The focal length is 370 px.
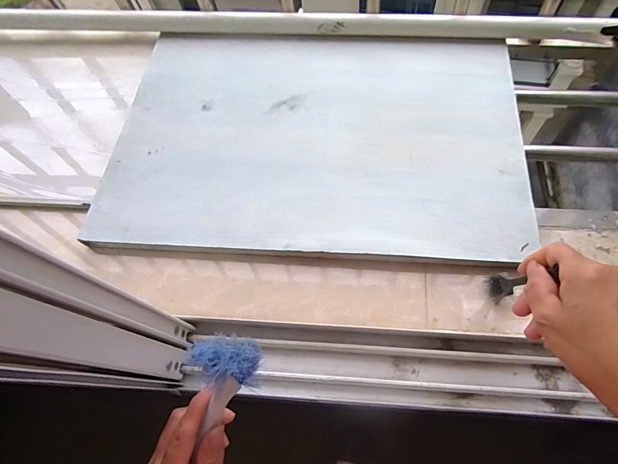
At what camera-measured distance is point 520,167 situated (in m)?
0.395

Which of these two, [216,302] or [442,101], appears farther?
[442,101]

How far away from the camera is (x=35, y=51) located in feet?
2.130

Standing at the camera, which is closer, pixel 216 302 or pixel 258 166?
pixel 216 302

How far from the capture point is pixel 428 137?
425mm

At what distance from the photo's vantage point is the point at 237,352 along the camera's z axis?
0.854ft

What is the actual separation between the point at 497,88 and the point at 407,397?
379 mm

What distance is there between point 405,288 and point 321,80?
0.952 ft

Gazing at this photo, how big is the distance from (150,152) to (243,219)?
0.150 m

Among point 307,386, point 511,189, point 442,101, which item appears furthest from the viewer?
point 442,101

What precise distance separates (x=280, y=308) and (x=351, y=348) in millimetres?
81

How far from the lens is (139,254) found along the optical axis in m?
0.413

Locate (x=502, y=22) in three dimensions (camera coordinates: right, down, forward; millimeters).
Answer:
(253, -272, 467)

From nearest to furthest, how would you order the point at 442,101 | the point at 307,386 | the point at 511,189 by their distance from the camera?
the point at 307,386, the point at 511,189, the point at 442,101

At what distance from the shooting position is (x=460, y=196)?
38.8cm

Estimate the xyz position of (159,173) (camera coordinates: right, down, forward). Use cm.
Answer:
(-16.8, -6.6, 44.3)

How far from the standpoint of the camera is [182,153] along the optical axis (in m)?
0.455

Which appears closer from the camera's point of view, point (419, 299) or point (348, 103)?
point (419, 299)

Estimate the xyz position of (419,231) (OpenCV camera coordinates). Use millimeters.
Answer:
(116, 0, 374)

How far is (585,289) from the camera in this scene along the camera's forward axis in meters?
0.217

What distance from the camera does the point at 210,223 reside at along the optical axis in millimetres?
405

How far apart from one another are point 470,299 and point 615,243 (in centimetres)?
17.5

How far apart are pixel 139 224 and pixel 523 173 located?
1.388 feet
